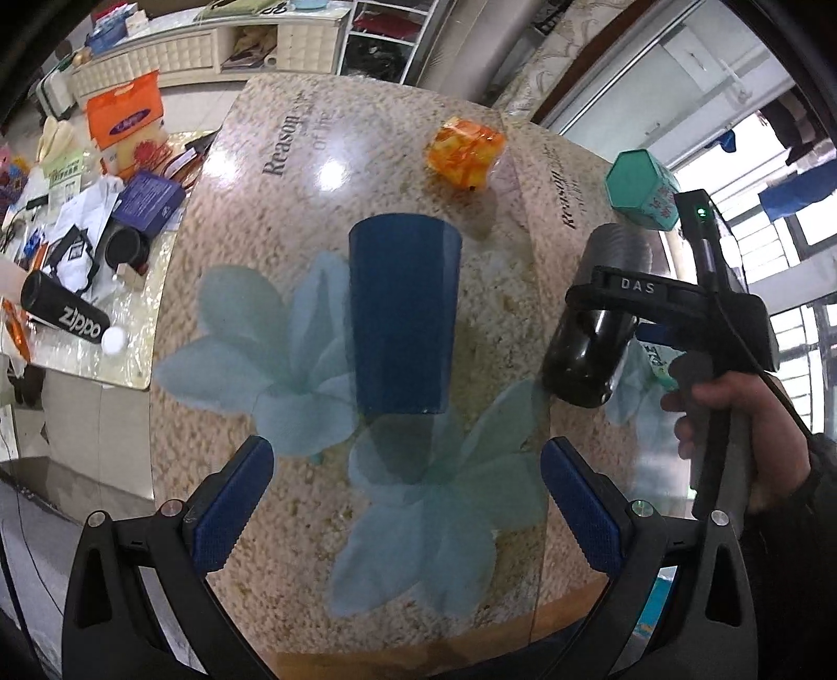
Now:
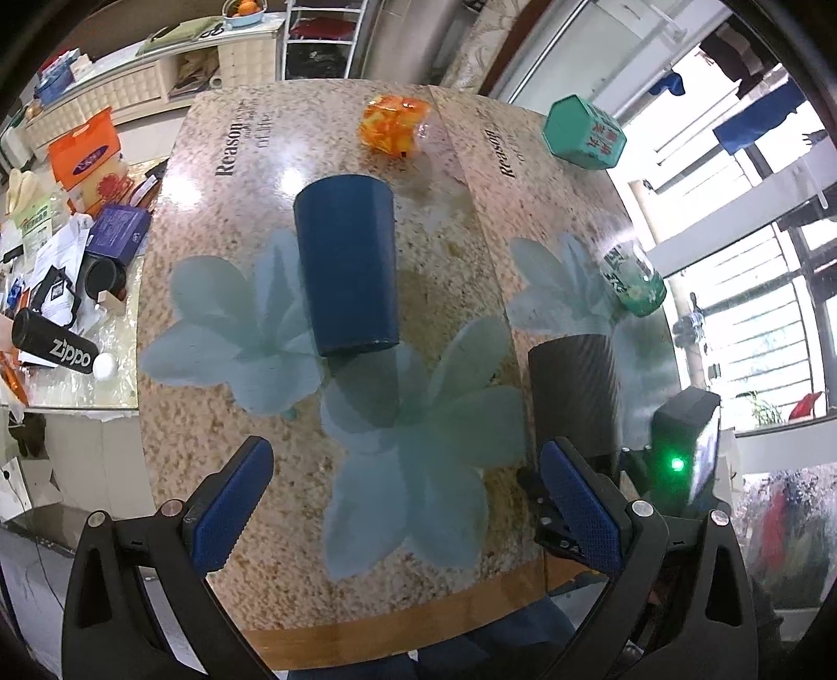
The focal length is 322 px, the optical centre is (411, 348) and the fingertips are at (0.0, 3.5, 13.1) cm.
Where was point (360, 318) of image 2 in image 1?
[411, 382]
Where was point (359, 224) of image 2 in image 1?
[426, 276]
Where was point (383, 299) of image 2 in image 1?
[439, 364]
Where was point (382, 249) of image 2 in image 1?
[445, 307]
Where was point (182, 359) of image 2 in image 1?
[203, 379]
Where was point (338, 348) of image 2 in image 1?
[383, 411]
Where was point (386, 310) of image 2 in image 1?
[440, 377]
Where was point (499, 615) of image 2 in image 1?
[486, 657]
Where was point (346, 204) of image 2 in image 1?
[411, 248]
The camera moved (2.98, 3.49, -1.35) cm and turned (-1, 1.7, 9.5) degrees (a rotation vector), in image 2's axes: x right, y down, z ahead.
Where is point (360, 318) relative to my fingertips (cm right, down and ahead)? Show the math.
In image 1: (411, 382)
Lens distortion: small
Corrected for the turn = (411, 382) rotated by (1, -1.7, -9.5) degrees = (407, 377)
Shift in y = 377 - 318 = 59 px
Pixels from centre = 377 - 348 = 29 px
Depth = (focal length * move down - pixels from centre * move ahead) / shift = (322 * 3.49 - 29 * (-1.35)) / 59 = (1123.78 - (-39.15)) / 59 = 1162.93 / 59 = 19.7 cm
Right of the camera = (x - centre x) * depth / focal length = (360 - 411) * 19.7 / 322 = -3.1 cm
Down from the camera = (y - centre y) * depth / focal length = (318 - 348) * 19.7 / 322 = -1.8 cm
Offset = (right, down, depth) - fingertips = (-3.1, -1.8, 19.7) - (0.0, 3.5, 13.1) = (-3.1, -5.3, 6.6) cm
Between the fingers? no
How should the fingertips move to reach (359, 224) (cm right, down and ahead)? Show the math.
In image 1: (426, 276)
Lens distortion: too large to triangulate
Depth by eye ~ 19.5 cm
Right of the camera ~ -3.4 cm
Down from the camera ~ -8.0 cm
Offset = (right, down, depth) - fingertips = (-3.4, -8.0, 19.5) - (0.0, 3.5, 13.1) = (-3.4, -11.5, 6.4) cm
Between the fingers? no
